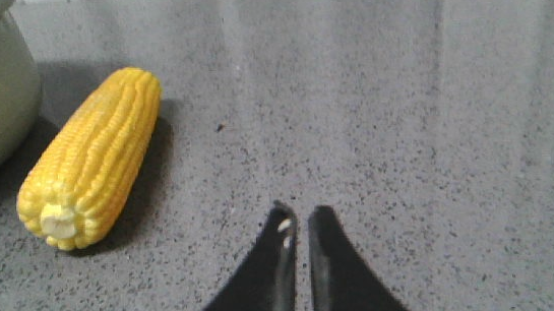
To be level with the corn at (72, 196), the gripper must still advance 11.2cm.
The corn at (72, 196) lies to the gripper's left.
